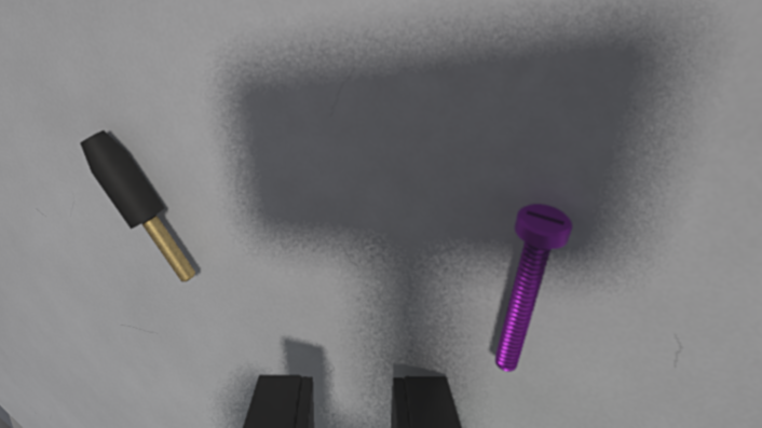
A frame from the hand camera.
The arm brings its fingertips to the plug by translating the gripper 5.0 cm left, 3.5 cm up and 2.6 cm forward.
The Euclidean distance from the gripper fingertips to the bolt is 5.8 cm.
In the end effector frame, the vertical misalignment between the approach axis and pixel (248, 149) is 5.0 cm up.
Aligning the fingers with pixel (9, 90), as seen in the wrist camera, takes a vertical move of 5.4 cm up.
Pixel (9, 90) lies at roughly 14.0 cm from the camera.
The forward offset of pixel (366, 375) from the gripper's fingertips along the gripper's pointing direction is 1.2 cm.
